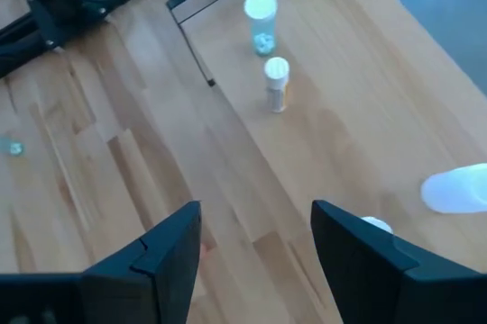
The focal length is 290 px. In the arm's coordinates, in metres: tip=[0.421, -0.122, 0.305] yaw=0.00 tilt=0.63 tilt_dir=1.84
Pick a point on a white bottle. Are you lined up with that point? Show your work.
White bottle: at (474, 188)
Spot straight below the gripper: (282, 229)
Offset right in the picture ≈ 0.132 m
Offset up in the picture ≈ 0.023 m
Picture right, in the arm's axes = (cos(yaw), sin(yaw)) = (cos(0.00), sin(0.00)) = (1.000, 0.000)
Picture up, in the arm's axes = (-sin(yaw), cos(yaw)) = (0.000, 1.000)
Move = offset right × picture right + offset up × picture up = 0.132 × (1.000, 0.000) + 0.023 × (0.000, 1.000) = (0.132, 0.023) m
New position = tip + move = (0.421, -0.122) + (0.132, 0.023) = (0.553, -0.099) m
Length of the move = √(0.132² + 0.023²) = 0.134 m
Lined up (within 0.02 m)? 0.134 ≥ 0.02, so no
